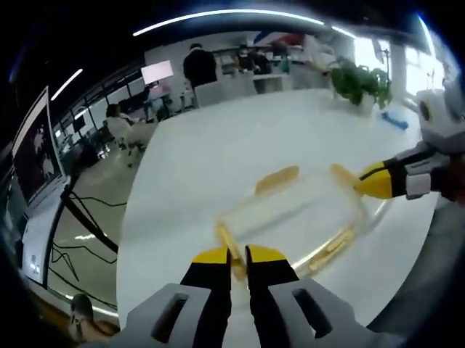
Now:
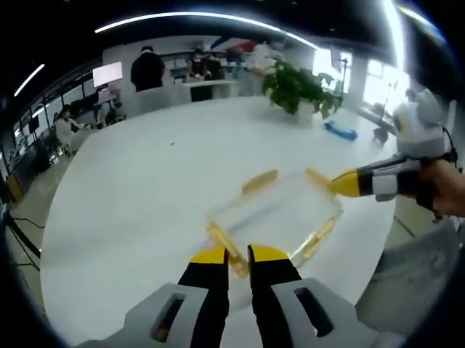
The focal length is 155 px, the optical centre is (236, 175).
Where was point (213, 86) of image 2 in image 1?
[265, 80]
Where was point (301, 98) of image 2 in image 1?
[363, 90]
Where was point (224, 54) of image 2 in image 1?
[269, 48]
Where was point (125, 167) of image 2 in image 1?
[227, 143]
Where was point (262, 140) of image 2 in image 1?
[341, 125]
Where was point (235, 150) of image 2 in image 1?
[325, 132]
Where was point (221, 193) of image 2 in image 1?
[331, 160]
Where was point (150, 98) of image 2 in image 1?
[221, 89]
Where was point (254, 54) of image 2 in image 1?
[304, 48]
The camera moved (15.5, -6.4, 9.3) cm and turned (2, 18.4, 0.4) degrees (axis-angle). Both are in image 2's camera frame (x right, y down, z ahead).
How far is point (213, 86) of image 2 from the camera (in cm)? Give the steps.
In image 1: (265, 80)
Lens distortion: too large to triangulate
Depth ≈ 281.3 cm
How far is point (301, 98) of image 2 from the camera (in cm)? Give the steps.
In image 1: (363, 90)
Lens distortion: too large to triangulate
Depth ≈ 56.2 cm
